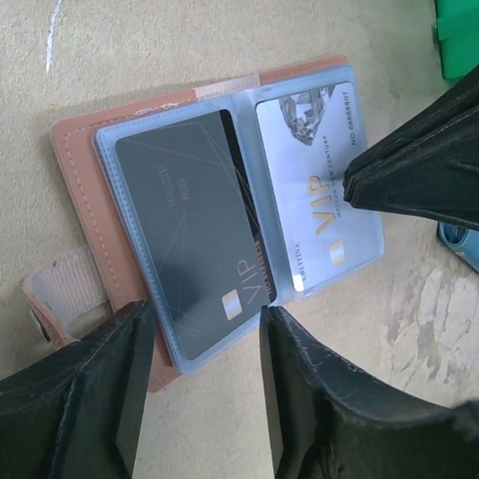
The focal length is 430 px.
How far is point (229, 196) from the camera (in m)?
0.17
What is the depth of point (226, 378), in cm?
19.3
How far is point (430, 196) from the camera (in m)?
0.17
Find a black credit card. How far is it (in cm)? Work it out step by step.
Pixel: (180, 159)
Edge pixels: (170, 125), (230, 333)
Apparent size = sqrt((230 - 170)^2 + (333 - 125)^2) = 216 px
True size ≈ 8.5 cm
Distance = focal length * true size / apparent size = 430 * 8.5 / 216 = 16.9 cm
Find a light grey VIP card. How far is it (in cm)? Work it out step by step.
Pixel: (308, 120)
Edge pixels: (303, 92), (342, 273)
Apparent size = sqrt((342 - 303)^2 + (273 - 92)^2) = 185 px
True size ≈ 8.7 cm
Distance = focal length * true size / apparent size = 430 * 8.7 / 185 = 20.2 cm
